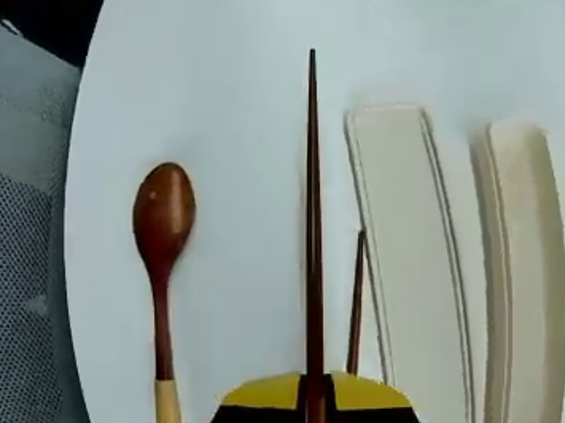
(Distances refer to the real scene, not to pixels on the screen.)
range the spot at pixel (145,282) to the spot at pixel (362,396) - 14.7cm
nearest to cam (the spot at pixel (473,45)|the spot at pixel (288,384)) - the spot at pixel (288,384)
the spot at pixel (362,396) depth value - 8.7cm
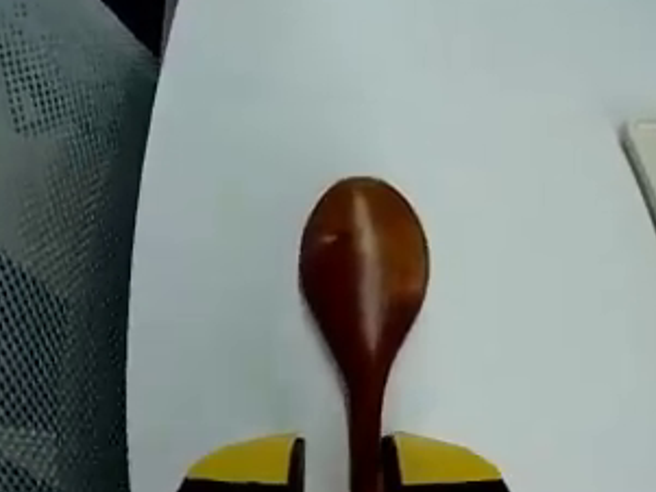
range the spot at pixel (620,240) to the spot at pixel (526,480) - 9.5cm
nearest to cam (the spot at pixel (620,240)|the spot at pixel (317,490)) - the spot at pixel (317,490)
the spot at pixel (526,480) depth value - 11.6cm
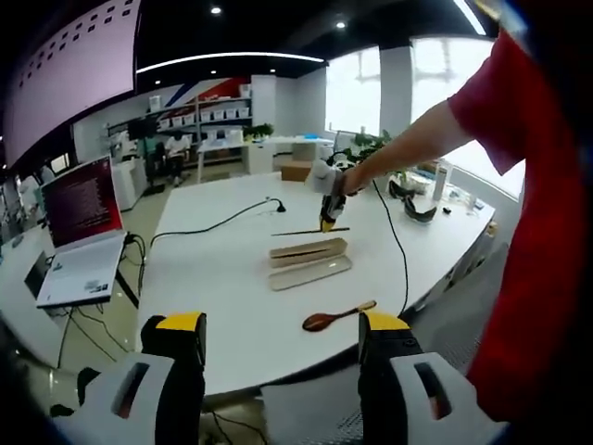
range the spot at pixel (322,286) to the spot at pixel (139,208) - 383.3cm
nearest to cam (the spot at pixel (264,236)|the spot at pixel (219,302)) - the spot at pixel (219,302)
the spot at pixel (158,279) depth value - 45.4cm
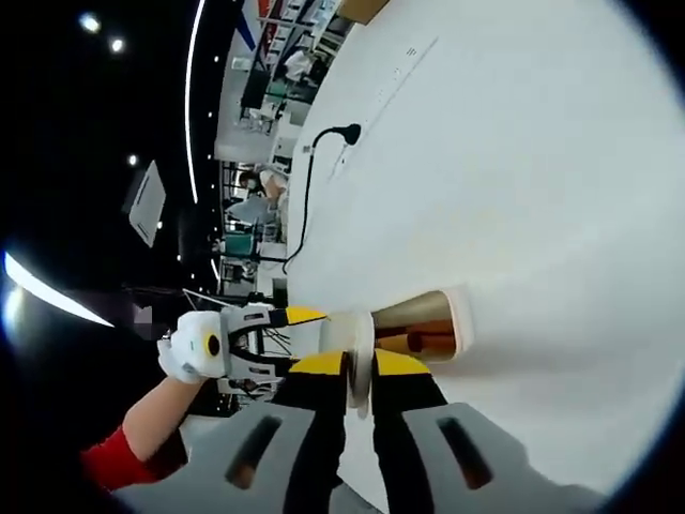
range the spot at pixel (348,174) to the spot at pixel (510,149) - 27.2cm
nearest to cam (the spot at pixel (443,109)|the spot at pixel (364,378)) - the spot at pixel (364,378)
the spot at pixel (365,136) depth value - 31.4cm
